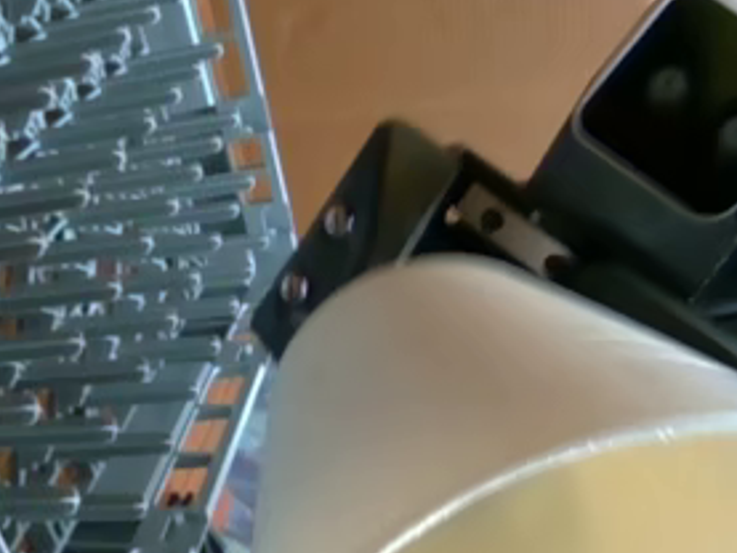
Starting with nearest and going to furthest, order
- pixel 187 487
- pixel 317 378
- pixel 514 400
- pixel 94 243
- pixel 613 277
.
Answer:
pixel 514 400 → pixel 317 378 → pixel 613 277 → pixel 94 243 → pixel 187 487

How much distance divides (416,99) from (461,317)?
2.862 feet

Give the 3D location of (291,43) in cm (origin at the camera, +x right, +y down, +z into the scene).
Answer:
(-8.6, -25.0, 95.4)

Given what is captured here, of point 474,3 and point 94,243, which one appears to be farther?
point 474,3

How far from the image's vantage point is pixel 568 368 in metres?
0.09

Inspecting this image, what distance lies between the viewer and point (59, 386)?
1.572 ft

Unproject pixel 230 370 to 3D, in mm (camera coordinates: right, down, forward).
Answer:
(-104, 71, 636)

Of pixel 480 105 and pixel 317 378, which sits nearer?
pixel 317 378

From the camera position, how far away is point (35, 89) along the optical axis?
426 mm

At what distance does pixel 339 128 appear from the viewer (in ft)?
3.24

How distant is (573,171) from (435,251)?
1.42 inches

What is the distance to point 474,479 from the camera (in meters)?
0.08

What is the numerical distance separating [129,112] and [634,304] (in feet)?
1.40

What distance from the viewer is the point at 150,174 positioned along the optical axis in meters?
0.61

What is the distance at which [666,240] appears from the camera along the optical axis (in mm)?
208

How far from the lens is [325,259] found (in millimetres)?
220

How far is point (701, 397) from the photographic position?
8.3 cm

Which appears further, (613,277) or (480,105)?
(480,105)

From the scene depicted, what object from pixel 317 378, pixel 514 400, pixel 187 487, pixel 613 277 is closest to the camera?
pixel 514 400

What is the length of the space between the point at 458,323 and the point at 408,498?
0.123 feet

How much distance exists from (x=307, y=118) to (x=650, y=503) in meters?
0.89

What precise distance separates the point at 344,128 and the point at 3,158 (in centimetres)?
54.5

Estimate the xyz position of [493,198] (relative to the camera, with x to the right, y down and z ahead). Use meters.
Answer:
(0.030, -0.019, 0.220)
